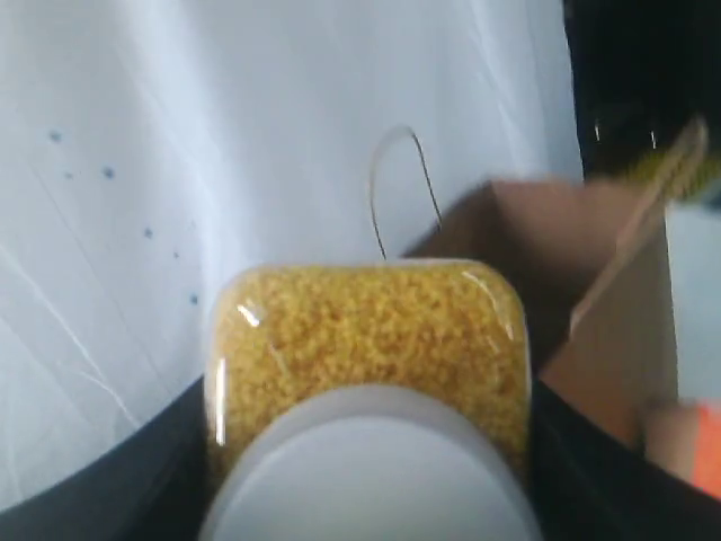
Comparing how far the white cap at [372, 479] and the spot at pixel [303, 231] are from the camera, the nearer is the white cap at [372, 479].
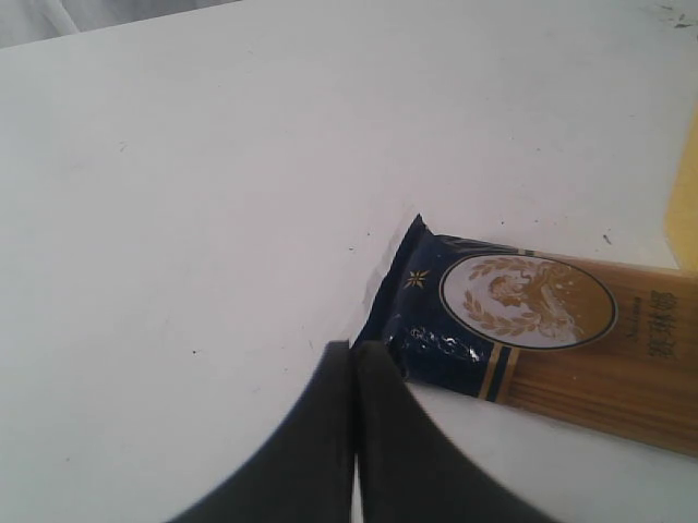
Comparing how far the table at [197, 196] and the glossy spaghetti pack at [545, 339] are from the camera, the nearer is the glossy spaghetti pack.
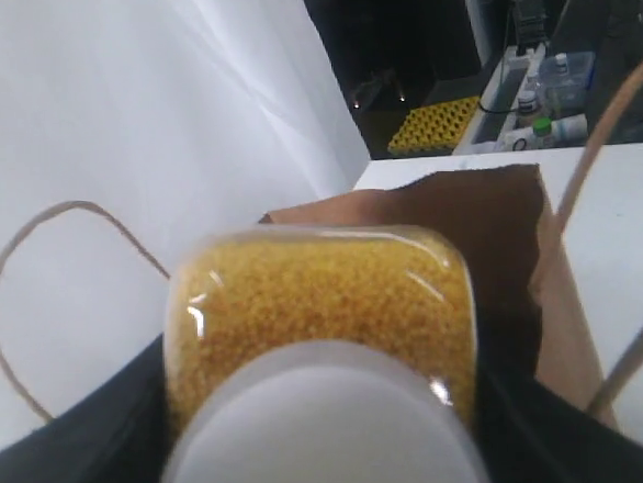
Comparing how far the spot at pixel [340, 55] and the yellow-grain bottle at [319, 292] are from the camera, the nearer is the yellow-grain bottle at [319, 292].
